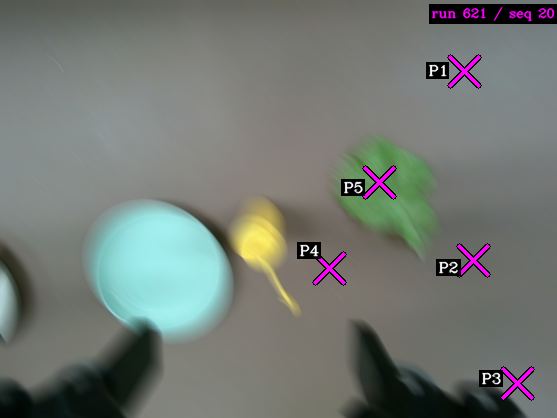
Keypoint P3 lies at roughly 52.7 centimetres from the camera.
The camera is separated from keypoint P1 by 43.3 centimetres.
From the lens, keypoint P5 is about 45.9 centimetres away.
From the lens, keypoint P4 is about 49.7 centimetres away.
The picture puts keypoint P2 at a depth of 48.7 centimetres.
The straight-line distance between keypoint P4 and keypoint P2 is 20.9 centimetres.
